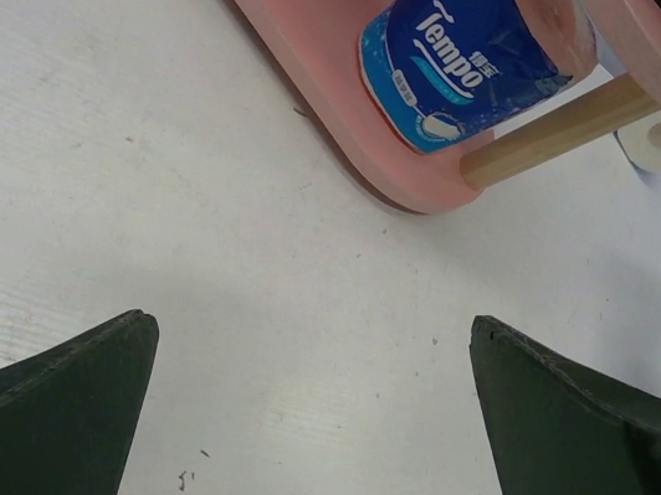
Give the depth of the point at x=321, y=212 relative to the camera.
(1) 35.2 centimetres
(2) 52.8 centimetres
(1)
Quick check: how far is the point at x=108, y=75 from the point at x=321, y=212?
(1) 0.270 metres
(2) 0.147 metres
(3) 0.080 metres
(2)
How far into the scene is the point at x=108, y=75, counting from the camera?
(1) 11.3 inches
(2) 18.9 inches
(1)
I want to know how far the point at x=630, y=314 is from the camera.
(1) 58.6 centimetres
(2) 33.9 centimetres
(1)
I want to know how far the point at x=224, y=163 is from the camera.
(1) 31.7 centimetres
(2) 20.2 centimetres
(1)
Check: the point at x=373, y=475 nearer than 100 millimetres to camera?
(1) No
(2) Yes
(1)
